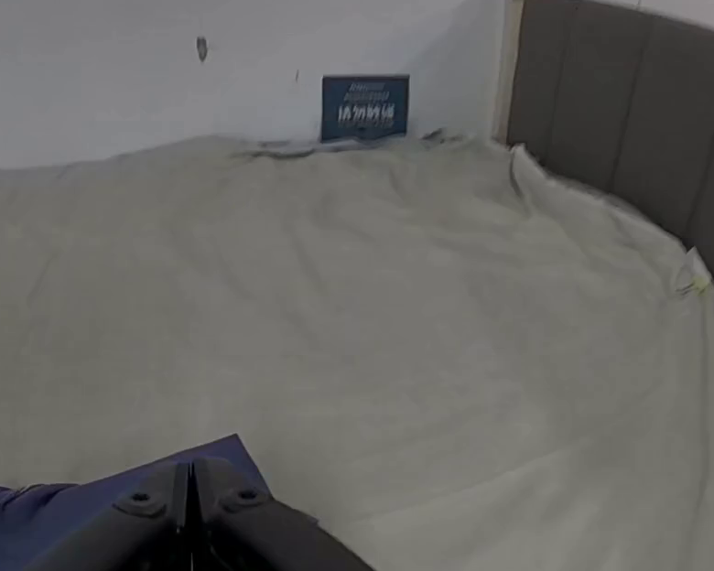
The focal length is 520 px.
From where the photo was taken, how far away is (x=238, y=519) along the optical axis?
8.1cm

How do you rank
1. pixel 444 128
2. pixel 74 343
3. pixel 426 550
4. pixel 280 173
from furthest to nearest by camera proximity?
1. pixel 444 128
2. pixel 280 173
3. pixel 74 343
4. pixel 426 550

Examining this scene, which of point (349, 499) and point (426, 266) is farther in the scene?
point (426, 266)

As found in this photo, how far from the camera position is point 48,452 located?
320mm

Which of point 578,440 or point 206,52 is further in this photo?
point 206,52

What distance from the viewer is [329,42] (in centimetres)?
89.7

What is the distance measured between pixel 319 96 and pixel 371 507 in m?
0.799

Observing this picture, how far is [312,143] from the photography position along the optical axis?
0.989 m

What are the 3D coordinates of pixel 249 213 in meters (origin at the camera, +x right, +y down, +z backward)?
(-0.137, -0.092, -0.655)

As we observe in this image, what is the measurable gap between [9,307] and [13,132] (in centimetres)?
53.9

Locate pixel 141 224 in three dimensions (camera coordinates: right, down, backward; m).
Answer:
(-0.268, -0.076, -0.609)

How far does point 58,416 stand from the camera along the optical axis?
347 mm

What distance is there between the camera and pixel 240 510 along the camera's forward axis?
0.084 m

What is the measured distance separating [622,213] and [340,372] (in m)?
0.471

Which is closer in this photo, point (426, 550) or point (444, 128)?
point (426, 550)

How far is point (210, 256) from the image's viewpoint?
561mm

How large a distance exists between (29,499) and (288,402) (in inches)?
8.05

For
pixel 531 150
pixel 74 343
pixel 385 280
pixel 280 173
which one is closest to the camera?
pixel 74 343

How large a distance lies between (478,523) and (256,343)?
238 mm

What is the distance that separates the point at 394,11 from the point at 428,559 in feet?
2.968

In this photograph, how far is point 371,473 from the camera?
1.163ft

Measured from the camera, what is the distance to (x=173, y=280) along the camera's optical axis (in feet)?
1.691

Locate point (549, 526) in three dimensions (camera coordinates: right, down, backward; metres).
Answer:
(0.141, 0.162, -0.328)
